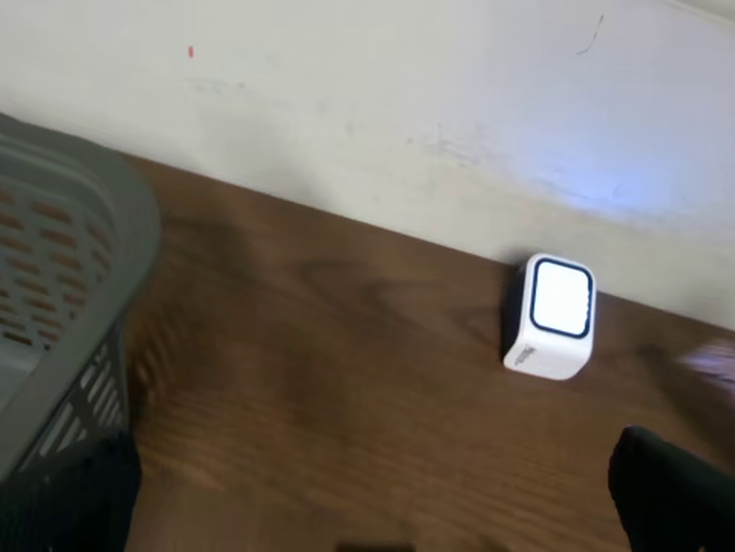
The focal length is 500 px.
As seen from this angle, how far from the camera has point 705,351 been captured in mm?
666

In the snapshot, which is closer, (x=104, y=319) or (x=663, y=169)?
(x=104, y=319)

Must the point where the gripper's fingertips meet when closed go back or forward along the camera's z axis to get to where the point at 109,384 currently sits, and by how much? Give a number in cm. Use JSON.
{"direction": "forward", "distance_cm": 23.0}

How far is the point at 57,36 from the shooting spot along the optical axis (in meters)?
0.524

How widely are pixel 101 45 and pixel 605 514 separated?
71.9cm

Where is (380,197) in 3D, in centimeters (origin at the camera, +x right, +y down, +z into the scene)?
(1.6, -9.8, 62.2)

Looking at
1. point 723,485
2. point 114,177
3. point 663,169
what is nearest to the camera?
point 723,485

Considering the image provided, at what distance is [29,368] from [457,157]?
0.472m

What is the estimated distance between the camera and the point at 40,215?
30.2 cm

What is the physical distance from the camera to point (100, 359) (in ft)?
0.956

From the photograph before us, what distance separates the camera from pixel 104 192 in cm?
26.4

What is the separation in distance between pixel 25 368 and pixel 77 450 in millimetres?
459

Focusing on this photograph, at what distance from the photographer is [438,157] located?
55.8 centimetres

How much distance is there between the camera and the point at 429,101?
1.661ft

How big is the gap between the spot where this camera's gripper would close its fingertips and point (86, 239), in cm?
27.5

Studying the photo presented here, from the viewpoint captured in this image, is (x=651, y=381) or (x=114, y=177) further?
(x=651, y=381)

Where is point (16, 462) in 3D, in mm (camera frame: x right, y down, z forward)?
(-133, 70, 187)

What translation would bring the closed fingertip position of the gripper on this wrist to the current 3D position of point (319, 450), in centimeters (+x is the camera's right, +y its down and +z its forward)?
(-4.6, 13.4, 38.4)

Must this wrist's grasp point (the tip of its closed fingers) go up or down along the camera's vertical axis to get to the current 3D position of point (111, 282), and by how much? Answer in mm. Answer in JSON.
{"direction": "up", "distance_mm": 31}

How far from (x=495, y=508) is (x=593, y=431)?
0.158 metres

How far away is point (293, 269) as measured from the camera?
23.27 inches

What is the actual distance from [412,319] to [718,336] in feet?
1.488

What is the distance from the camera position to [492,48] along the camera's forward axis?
0.452 m

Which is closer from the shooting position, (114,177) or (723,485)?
(723,485)

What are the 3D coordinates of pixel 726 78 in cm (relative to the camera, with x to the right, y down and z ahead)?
(32.0, -17.5, 43.6)

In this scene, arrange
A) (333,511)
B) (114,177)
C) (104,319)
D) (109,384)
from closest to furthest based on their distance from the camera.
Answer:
(104,319) < (114,177) < (109,384) < (333,511)

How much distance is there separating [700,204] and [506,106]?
0.254 metres
